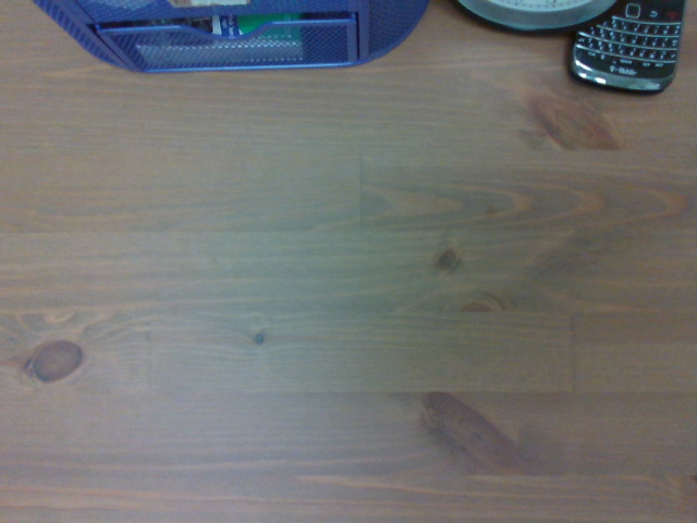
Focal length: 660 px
(1) Less than 20 cm from the camera: is that where the black phone at (625, 49) is? Write 1 for yes and 0 for no.
Solution: 0
(2) How far is pixel (584, 503) from me, looking through this camera? Roughly is fine.
Solution: 34 cm
(3) What's the as-the-crow-flies distance from pixel (584, 503) to the black phone at (625, 49)? Roughly is fine.
Solution: 24 cm
